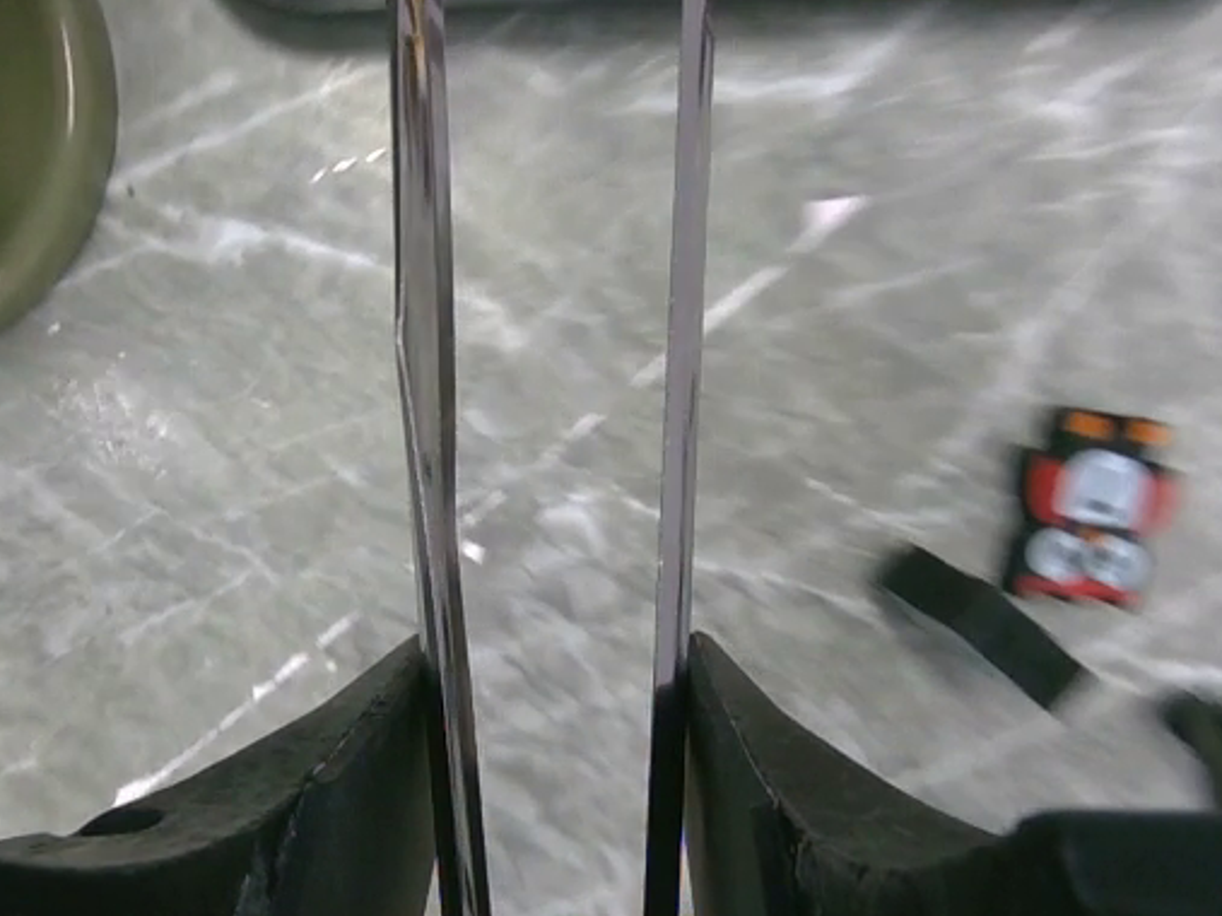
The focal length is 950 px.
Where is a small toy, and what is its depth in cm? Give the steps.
Position in the image: (1095, 490)
Opposite edges: (1078, 598), (1108, 415)
Span in pixels = √((1108 − 1078)² + (598 − 415)²) = 185 px
True span ≈ 6.6 cm
Distance from the camera = focal length × true span ÷ span in pixels = 950 × 6.6 ÷ 185 = 33.9 cm
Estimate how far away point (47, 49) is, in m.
0.255
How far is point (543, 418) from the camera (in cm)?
31.2
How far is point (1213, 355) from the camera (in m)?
0.350
